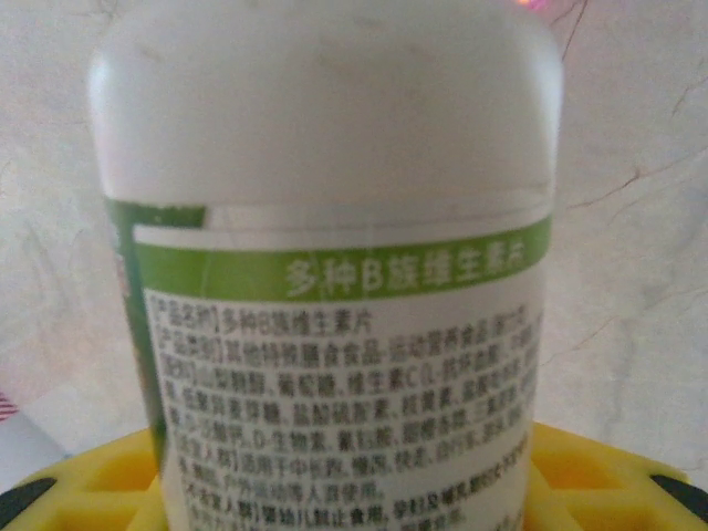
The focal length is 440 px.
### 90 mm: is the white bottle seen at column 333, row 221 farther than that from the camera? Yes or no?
No.

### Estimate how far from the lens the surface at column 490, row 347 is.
51 mm.

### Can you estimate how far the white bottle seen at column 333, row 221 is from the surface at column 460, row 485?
34 mm.

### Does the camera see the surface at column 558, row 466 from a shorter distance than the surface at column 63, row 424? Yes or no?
Yes.

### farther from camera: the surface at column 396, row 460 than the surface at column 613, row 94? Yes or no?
No.

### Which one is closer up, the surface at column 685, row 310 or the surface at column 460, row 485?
The surface at column 460, row 485.

